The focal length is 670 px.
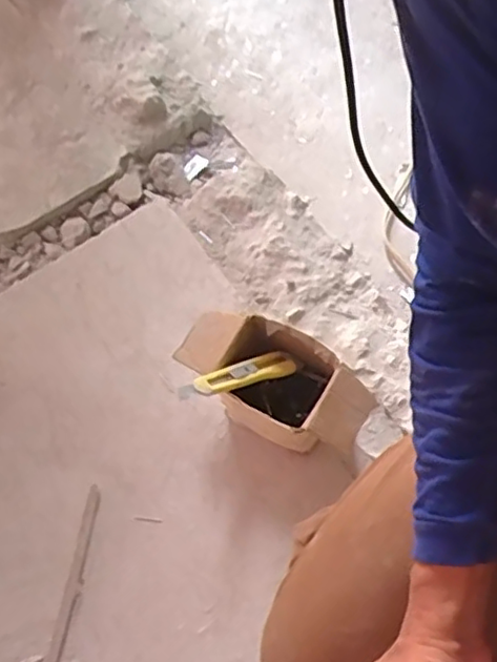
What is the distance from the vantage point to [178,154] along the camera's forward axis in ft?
3.617

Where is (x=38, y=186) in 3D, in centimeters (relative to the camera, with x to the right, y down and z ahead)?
(-32.4, -21.8, 110.1)

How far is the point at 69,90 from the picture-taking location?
1.164m

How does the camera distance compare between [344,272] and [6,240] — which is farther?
[6,240]

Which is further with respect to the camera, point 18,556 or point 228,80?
point 228,80

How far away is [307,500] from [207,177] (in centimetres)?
55.2

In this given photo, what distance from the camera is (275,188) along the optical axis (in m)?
1.008

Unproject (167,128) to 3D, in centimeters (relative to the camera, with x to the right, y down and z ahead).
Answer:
(-12.4, -31.0, 111.2)

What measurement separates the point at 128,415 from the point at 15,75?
675 millimetres

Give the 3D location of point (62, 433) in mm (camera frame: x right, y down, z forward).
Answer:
(-240, 135, 875)

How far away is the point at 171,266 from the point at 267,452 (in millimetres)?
327

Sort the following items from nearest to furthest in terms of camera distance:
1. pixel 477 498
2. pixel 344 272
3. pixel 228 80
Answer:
pixel 477 498
pixel 344 272
pixel 228 80

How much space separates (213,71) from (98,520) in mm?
764

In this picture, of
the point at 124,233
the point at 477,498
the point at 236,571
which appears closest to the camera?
the point at 477,498

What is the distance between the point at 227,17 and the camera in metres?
1.216

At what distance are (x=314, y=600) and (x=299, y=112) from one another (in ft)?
2.648

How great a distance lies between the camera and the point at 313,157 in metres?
1.078

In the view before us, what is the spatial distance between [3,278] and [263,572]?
59.8 centimetres

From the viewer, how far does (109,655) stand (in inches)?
28.39

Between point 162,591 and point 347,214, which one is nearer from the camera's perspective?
point 162,591

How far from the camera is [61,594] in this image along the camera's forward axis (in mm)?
759

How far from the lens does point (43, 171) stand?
111.2 centimetres

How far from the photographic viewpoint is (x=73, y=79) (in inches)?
45.97
